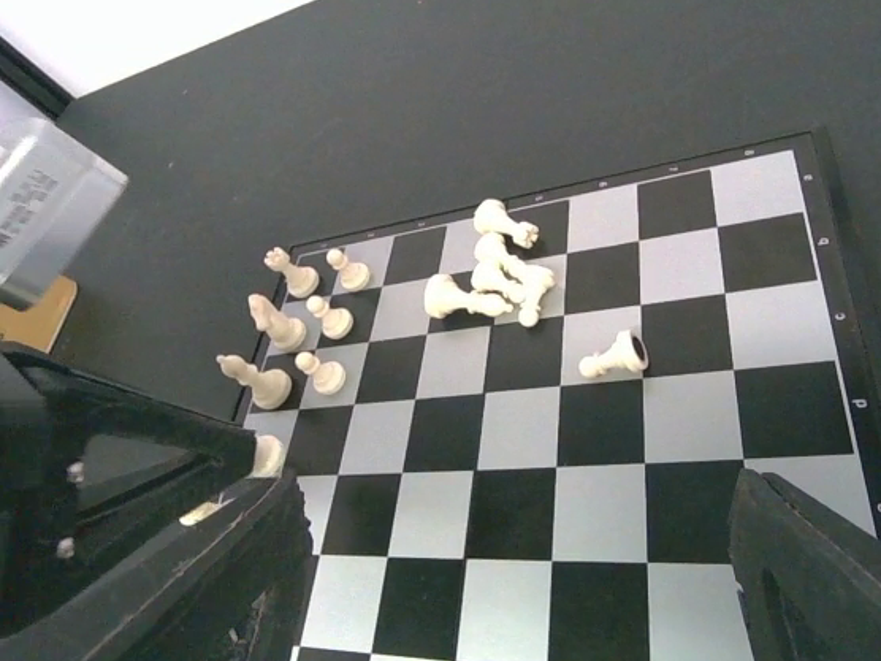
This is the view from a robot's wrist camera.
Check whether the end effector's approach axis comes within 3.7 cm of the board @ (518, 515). No.
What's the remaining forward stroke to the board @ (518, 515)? 8.9 cm.
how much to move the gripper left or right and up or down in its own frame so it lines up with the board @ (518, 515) 0.2 cm to the right, then 9.1 cm down.
